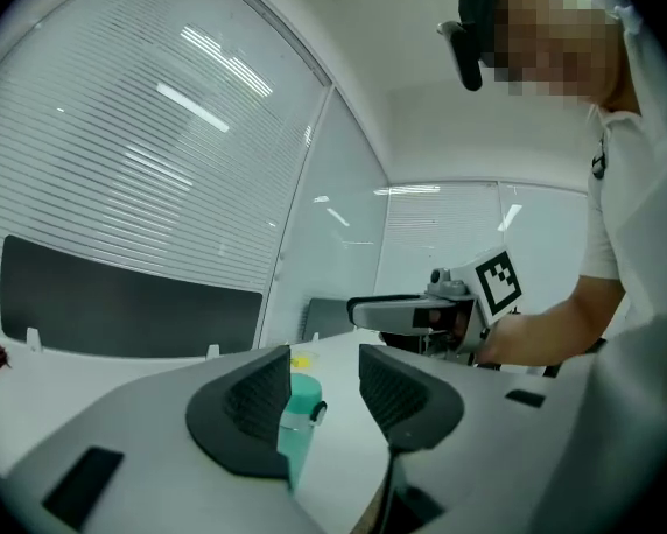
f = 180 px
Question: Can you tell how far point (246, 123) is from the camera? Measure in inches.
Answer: roughly 19.7 in

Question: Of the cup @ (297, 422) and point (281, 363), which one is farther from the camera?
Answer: the cup @ (297, 422)

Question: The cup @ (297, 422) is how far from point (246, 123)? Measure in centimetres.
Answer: roughly 83.7 cm

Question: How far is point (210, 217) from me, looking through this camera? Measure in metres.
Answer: roughly 0.469 m

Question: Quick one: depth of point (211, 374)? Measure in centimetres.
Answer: roughly 6.3 cm

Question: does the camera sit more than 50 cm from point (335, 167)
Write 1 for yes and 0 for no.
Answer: 1

